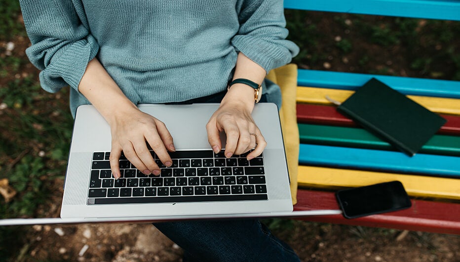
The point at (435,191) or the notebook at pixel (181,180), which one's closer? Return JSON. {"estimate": "notebook at pixel (181,180)"}
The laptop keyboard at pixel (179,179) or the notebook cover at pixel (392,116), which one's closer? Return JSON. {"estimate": "laptop keyboard"}
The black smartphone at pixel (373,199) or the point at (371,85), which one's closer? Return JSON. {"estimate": "black smartphone at pixel (373,199)"}
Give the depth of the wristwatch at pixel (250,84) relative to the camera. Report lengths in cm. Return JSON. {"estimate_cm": 77.8}
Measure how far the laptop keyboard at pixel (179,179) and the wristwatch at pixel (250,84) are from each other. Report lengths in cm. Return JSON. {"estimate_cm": 20.6}
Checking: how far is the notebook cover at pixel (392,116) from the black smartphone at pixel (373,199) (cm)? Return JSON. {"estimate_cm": 18.3}
